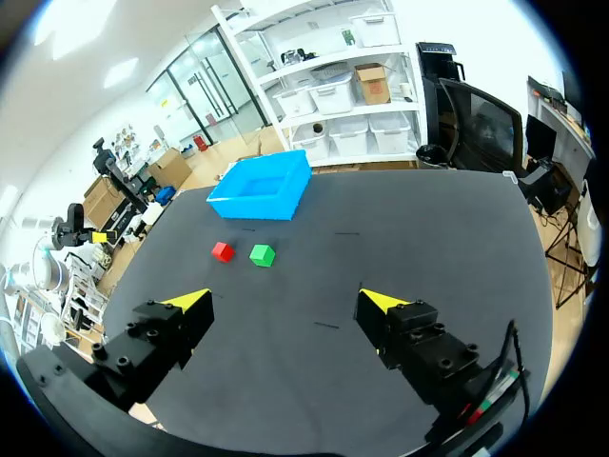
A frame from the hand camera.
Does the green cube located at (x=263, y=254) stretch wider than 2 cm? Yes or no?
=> Yes
